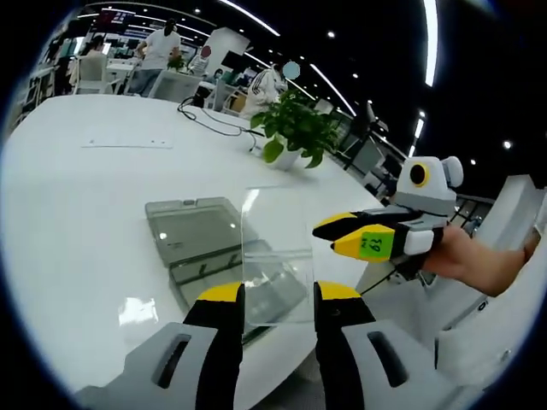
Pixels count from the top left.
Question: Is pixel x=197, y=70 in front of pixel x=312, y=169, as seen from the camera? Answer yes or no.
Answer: no

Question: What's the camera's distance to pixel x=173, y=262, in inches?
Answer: It's roughly 7.1 in from the lens.

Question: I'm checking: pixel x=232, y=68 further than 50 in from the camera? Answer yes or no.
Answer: yes

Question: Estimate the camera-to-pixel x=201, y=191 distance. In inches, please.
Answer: Roughly 14.7 in.

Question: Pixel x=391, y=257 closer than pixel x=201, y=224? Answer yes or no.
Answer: yes

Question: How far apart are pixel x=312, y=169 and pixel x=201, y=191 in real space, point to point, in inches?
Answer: roughly 30.6 in

